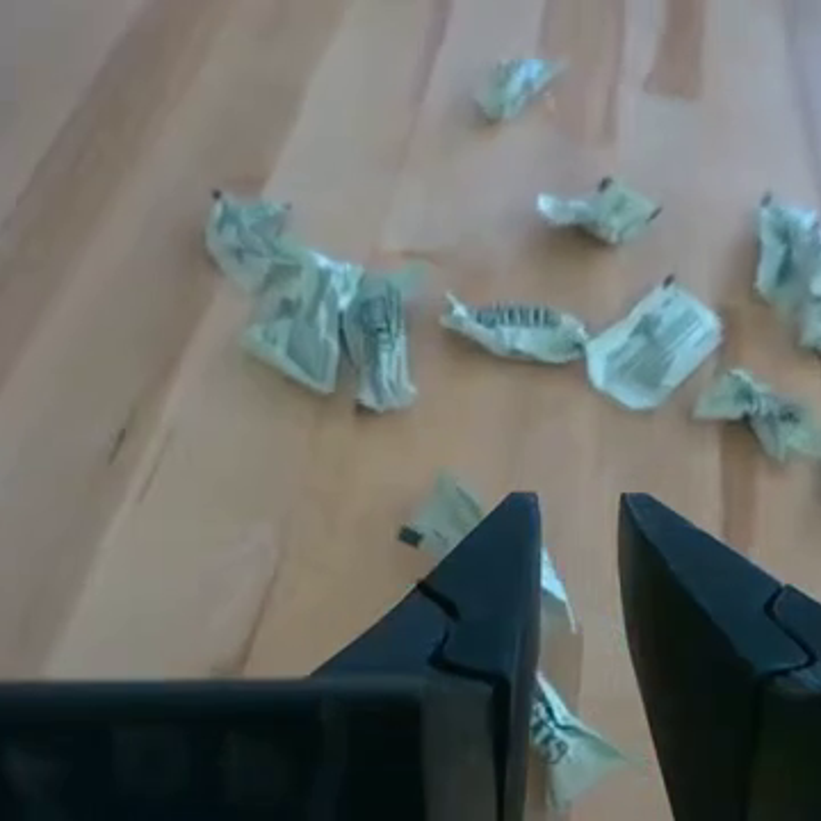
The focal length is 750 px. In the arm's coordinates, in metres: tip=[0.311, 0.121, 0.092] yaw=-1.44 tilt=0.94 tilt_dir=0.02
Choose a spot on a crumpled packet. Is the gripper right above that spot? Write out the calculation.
Crumpled packet: pixel (553, 728)
Going straight down, the gripper lands at: (506, 691)
Gap right in the image ≈ 0.012 m
Gap up in the image ≈ -0.011 m
Image right, in the arm's axes = (cos(yaw), sin(yaw)) = (cos(-1.44), sin(-1.44)) = (0.130, -0.991)
Image up, in the arm's axes = (-sin(yaw), cos(yaw)) = (0.991, 0.130)
Move = gap right × image right + gap up × image up = 0.012 × (0.130, -0.991) + (-0.011) × (0.991, 0.130) = (-0.009, -0.013) m
New position = tip + move = (0.311, 0.121) + (-0.009, -0.013) = (0.302, 0.108) m
Distance to move = √((-0.009)² + (-0.013)²) = 0.016 m
Lined up (within 0.02 m)? 0.016 < 0.02, so yes
